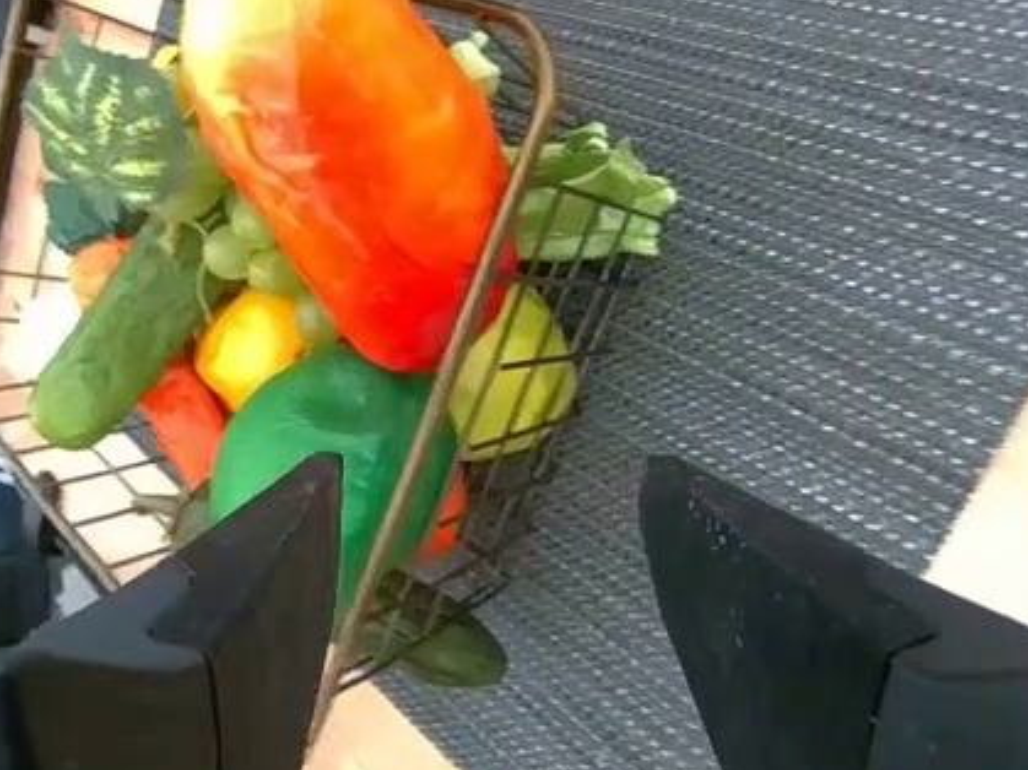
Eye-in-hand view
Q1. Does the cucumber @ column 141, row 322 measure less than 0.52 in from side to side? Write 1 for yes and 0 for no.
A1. 0

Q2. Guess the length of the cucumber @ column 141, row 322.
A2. I'd put the cucumber @ column 141, row 322 at 3.3 in.

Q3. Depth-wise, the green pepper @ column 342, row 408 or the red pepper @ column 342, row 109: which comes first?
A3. The red pepper.

